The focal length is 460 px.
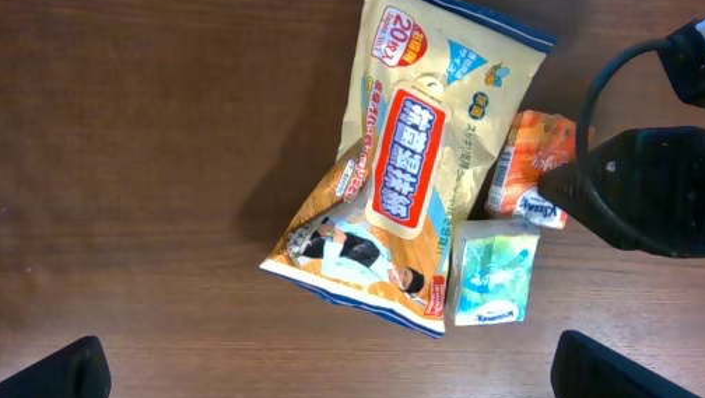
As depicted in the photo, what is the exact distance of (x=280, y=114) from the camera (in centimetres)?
32.2

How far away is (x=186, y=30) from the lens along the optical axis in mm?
309

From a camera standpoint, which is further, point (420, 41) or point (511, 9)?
point (511, 9)

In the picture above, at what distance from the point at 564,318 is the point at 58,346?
0.38 m

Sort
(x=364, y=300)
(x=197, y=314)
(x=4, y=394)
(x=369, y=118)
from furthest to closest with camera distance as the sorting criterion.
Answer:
(x=197, y=314) → (x=364, y=300) → (x=369, y=118) → (x=4, y=394)

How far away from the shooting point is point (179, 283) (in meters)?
0.32

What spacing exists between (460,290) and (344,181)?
0.11 m

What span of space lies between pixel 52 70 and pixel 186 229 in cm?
14.1

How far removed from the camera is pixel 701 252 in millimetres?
240

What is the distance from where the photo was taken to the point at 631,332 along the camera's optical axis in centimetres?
37.1

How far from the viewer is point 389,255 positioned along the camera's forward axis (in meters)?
0.29

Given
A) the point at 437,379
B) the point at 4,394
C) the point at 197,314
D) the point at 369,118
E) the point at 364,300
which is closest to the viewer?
the point at 4,394

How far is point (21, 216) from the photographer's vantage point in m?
0.31

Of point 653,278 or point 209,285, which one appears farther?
point 653,278

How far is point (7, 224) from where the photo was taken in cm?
30.6

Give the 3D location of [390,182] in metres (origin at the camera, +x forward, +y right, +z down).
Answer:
(0.294, 0.024, -0.010)

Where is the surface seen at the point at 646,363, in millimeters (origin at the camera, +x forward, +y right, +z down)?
(376, 239, 134)

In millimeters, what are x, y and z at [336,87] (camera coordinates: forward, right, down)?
(324, -12, -79)

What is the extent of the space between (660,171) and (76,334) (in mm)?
383

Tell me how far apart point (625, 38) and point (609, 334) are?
0.23m

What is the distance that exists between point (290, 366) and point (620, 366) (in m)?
0.29

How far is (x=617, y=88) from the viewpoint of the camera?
0.35 meters

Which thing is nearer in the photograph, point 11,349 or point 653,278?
point 11,349
